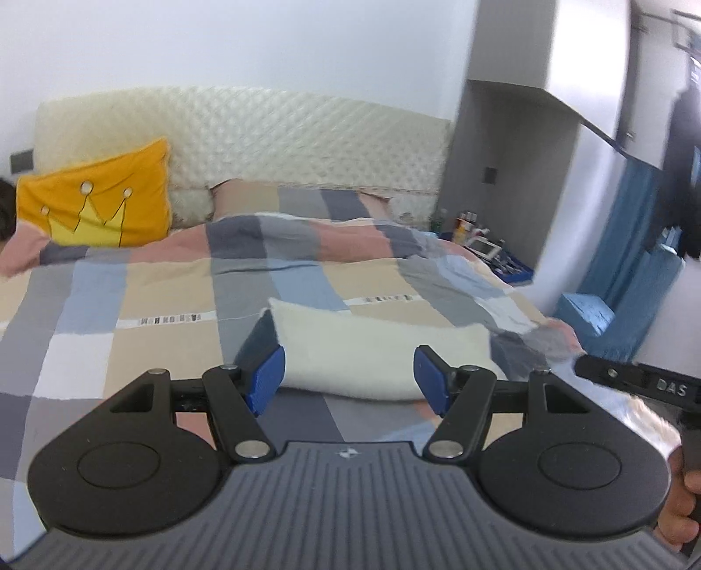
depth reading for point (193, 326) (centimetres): 66.3
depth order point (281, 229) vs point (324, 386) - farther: point (281, 229)
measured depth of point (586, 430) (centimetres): 5.6
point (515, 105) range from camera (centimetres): 144.0
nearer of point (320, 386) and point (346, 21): point (320, 386)
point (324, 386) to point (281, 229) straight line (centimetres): 55.9
